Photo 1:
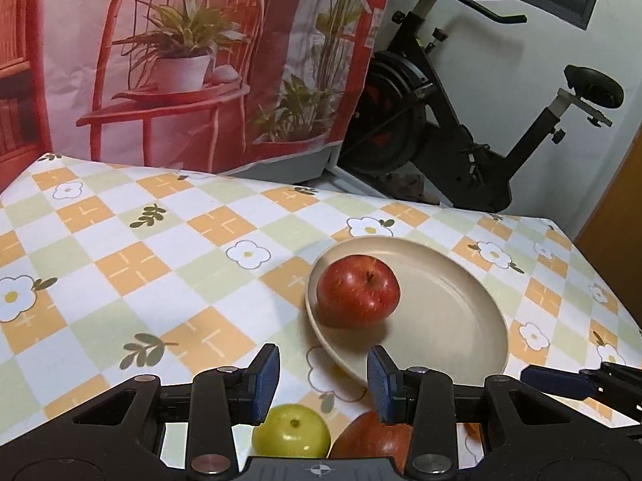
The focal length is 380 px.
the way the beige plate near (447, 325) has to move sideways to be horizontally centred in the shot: left.
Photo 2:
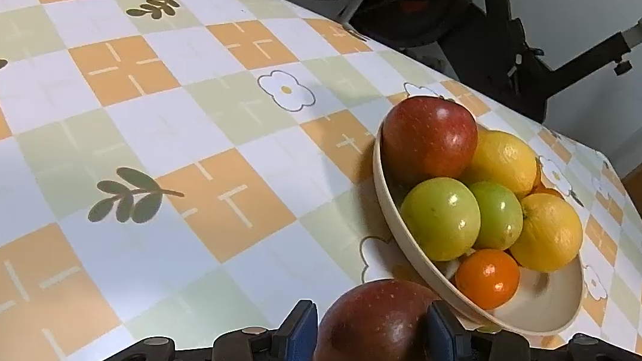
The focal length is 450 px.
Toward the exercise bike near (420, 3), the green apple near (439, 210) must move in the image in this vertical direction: up.
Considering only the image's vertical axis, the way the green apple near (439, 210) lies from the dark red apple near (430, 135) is down.
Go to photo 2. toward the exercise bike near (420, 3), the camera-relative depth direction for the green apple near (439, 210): farther
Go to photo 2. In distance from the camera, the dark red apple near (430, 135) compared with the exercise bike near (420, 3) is closer.
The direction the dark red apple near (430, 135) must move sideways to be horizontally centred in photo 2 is left.
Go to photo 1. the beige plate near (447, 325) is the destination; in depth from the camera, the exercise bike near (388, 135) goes closer
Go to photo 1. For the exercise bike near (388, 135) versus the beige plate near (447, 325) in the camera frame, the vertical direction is up.
